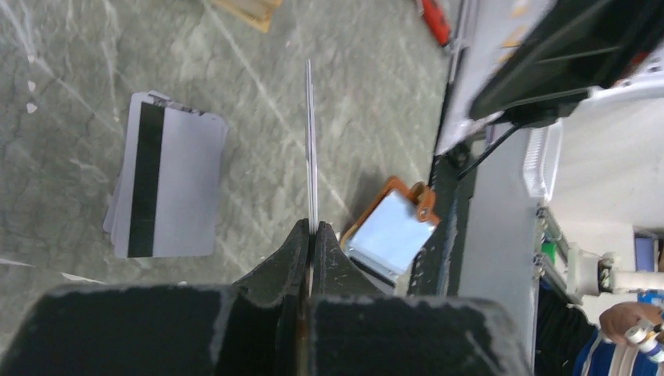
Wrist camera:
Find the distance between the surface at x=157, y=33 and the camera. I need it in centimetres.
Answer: Roughly 20.5 cm from the viewpoint.
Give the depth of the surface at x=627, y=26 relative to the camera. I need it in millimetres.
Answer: Maybe 162 mm.
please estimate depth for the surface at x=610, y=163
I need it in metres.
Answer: About 1.384 m from the camera.
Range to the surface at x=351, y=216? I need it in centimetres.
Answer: I'd estimate 32.5 cm.
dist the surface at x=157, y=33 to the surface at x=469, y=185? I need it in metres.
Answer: About 0.458 m apart.
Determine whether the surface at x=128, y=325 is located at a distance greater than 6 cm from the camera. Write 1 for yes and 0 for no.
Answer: 0
